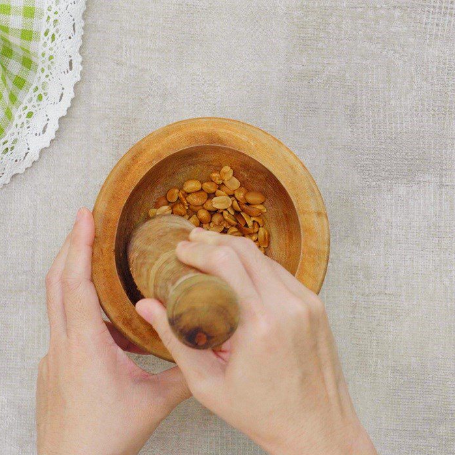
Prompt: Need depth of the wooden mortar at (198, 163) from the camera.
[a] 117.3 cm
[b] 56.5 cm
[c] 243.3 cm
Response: [b]

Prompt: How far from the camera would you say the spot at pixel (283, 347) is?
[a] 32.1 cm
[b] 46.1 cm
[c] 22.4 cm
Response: [b]

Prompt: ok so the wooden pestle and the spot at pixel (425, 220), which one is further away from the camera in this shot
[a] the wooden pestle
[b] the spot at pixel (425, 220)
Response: [b]

